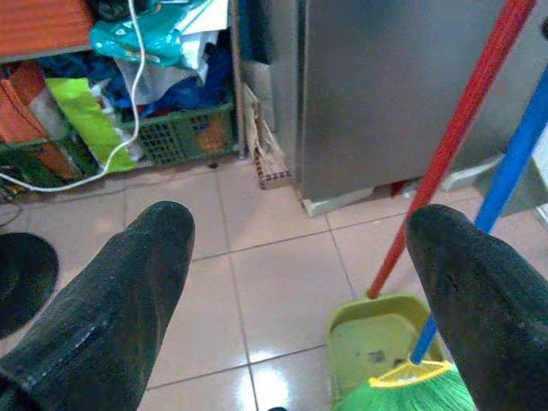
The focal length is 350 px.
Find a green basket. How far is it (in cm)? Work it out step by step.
Location: (183, 136)
Opposite edges: (139, 144), (232, 127)
Apparent span = sqrt((232 - 139)^2 + (144 - 127)^2) = 95 px
True span: about 25.5 cm
Depth = focal length * true span / apparent span = 350 * 25.5 / 95 = 93.9 cm
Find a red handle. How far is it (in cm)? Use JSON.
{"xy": [512, 17], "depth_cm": 27.7}
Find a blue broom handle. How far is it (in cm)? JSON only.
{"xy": [529, 130], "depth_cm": 28.3}
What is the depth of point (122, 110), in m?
0.875
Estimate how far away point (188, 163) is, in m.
1.106
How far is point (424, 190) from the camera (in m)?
0.448
